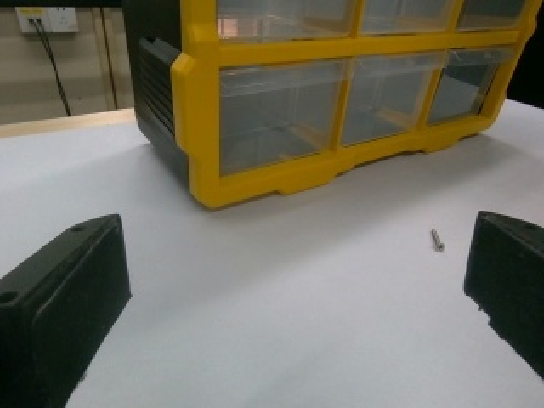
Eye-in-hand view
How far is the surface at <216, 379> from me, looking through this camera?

172 millimetres.

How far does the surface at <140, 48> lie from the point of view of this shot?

284 millimetres.

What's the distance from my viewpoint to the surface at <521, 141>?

455 millimetres.

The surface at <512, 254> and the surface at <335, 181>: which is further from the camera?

The surface at <335, 181>.

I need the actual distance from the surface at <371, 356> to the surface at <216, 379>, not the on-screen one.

79 millimetres.

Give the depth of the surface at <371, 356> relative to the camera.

191 millimetres.

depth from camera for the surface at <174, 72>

218 millimetres.

